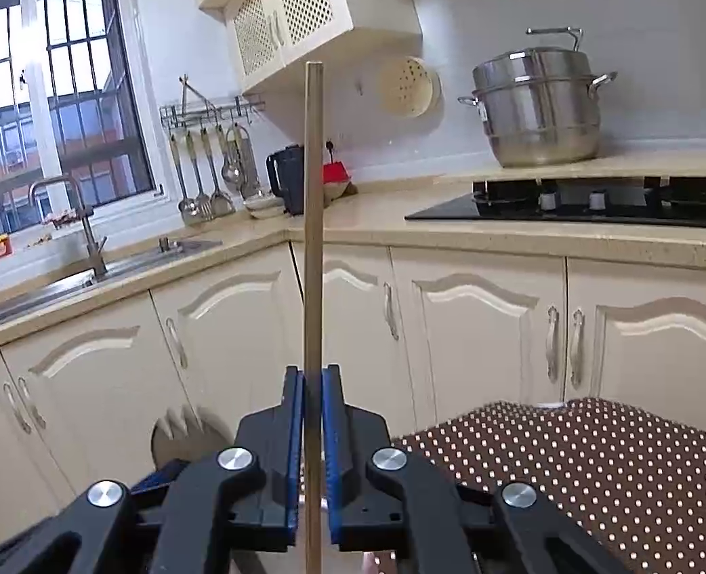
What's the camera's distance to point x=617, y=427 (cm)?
29.4

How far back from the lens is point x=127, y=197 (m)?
1.425

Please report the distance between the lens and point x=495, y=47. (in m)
1.032

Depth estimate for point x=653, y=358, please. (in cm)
50.8

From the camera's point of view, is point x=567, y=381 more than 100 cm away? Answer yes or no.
No.

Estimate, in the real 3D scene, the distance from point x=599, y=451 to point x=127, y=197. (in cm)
164.9

